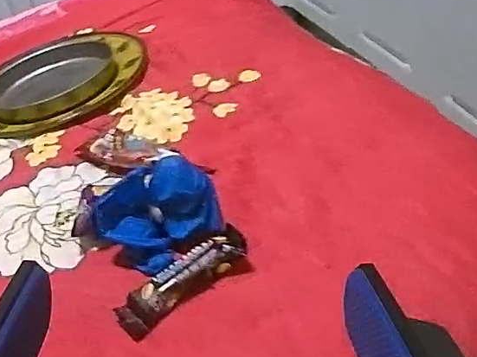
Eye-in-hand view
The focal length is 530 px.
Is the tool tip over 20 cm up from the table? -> no
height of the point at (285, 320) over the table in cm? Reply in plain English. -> It's 0.0 cm up.
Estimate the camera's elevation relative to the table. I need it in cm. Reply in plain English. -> It's 22.2 cm up.
